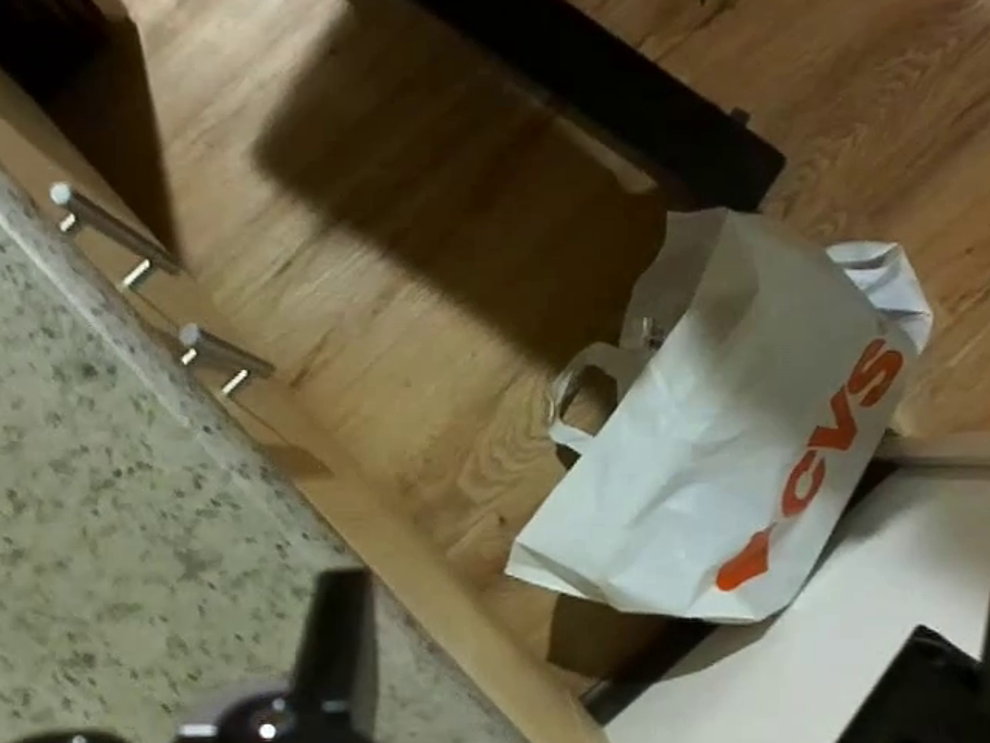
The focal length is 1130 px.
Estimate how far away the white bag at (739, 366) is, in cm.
92.9
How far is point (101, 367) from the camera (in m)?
0.376
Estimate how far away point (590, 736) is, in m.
0.960
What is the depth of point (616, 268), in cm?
118.7
